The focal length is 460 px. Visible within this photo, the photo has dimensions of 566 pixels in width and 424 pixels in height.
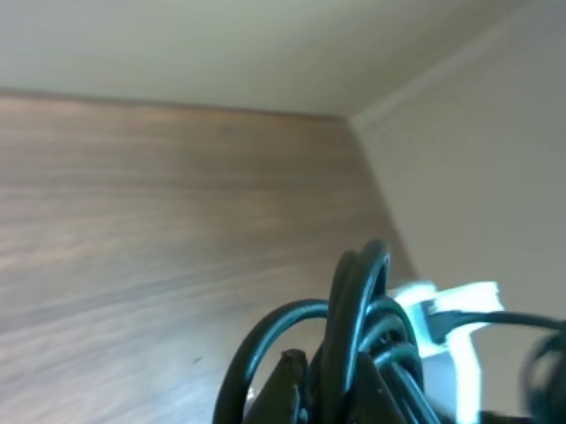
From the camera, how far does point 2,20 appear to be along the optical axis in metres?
0.404

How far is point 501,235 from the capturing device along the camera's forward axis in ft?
2.514

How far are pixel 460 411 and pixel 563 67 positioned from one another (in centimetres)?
67.3

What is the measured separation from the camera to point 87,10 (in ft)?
1.393

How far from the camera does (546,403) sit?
224 mm

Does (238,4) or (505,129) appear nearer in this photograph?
(238,4)

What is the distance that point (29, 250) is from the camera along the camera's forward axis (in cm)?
44.2

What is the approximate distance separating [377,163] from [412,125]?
0.106 meters

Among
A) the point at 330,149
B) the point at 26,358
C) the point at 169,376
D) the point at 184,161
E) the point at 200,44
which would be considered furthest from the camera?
the point at 330,149

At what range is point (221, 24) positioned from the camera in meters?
0.511

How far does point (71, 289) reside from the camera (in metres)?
0.453

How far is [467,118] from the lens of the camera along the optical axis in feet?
2.600

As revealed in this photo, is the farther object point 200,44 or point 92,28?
point 200,44

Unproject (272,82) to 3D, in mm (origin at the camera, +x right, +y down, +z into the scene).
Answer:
(-14, -191, 682)

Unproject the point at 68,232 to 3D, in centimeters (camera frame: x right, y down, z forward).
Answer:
(-20.9, 2.0, 47.3)

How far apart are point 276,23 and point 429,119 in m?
0.414

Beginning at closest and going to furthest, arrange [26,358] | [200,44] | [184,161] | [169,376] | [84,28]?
[26,358] < [84,28] < [169,376] < [200,44] < [184,161]

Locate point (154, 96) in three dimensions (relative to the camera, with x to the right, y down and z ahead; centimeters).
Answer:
(-16.1, -14.7, 60.3)

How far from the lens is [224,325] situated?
0.546 m

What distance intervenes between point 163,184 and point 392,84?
485mm

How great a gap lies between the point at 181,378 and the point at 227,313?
9.5 centimetres

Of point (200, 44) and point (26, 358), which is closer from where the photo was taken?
point (26, 358)

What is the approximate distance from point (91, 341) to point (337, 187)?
0.489 m
